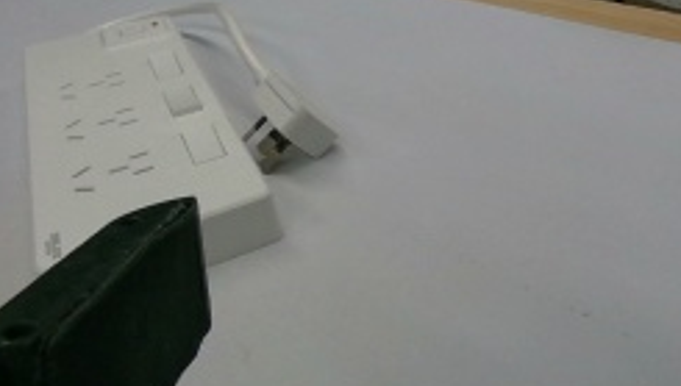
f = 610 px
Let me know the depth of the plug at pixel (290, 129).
10.8 in
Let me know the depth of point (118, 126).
11.6 in
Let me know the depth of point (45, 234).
9.4 in
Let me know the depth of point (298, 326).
8.6 in
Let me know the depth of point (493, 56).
14.3 in
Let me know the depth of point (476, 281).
8.8 in
